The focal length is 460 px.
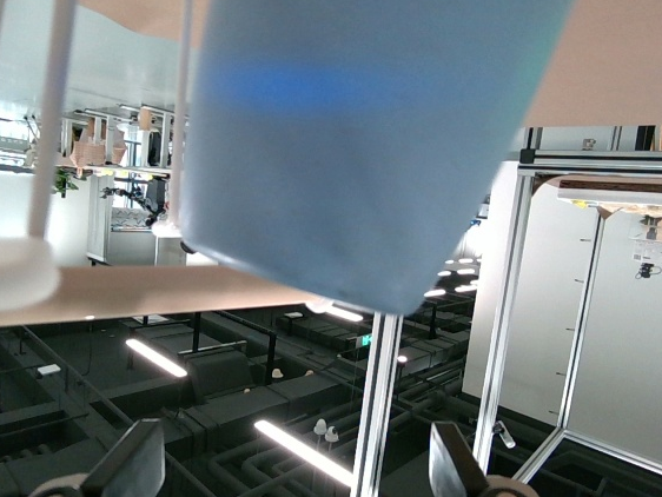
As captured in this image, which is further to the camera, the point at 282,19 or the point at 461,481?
the point at 461,481

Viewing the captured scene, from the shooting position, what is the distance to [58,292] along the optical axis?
0.359 feet

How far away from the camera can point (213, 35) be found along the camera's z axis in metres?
0.096

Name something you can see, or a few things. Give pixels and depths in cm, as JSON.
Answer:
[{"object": "light-blue cup", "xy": [372, 125], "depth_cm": 9.5}, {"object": "rack", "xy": [52, 112], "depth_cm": 9.7}]

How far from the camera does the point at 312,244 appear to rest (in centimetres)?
10.5

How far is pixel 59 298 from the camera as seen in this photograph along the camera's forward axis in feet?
0.359

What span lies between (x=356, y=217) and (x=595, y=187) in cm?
132.7

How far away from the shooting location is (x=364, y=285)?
10.8cm

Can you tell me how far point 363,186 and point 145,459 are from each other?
10.5cm

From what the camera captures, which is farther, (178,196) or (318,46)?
(178,196)

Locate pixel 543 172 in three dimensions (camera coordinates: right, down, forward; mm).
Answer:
(565, -202, 1215)

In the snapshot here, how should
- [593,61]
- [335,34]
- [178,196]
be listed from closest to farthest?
[335,34]
[178,196]
[593,61]

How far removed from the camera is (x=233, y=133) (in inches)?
3.92

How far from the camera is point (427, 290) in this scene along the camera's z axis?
11.0cm

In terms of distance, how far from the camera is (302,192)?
0.331ft

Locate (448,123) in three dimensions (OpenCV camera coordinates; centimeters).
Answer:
(2.5, -2.7, 9.7)

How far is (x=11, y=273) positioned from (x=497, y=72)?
112 mm

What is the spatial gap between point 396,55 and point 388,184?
26 millimetres
